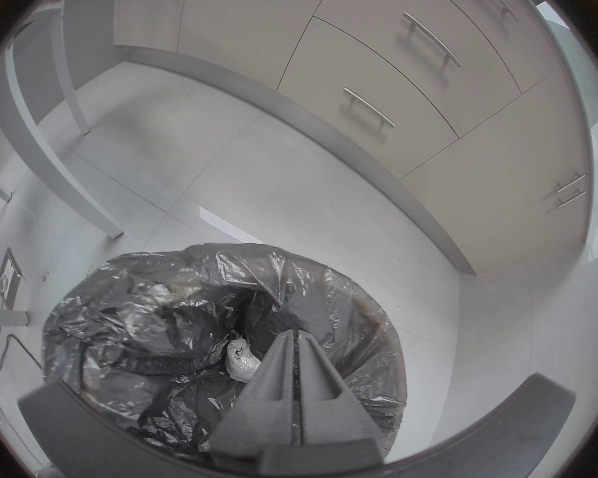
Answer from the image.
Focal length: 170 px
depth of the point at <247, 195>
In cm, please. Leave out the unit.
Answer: 38.1
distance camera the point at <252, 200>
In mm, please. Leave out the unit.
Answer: 383
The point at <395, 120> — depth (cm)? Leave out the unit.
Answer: 36.2
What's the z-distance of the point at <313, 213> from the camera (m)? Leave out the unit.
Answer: 0.448
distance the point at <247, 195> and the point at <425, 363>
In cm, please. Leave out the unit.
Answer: 82.4
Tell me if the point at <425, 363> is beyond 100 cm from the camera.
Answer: no
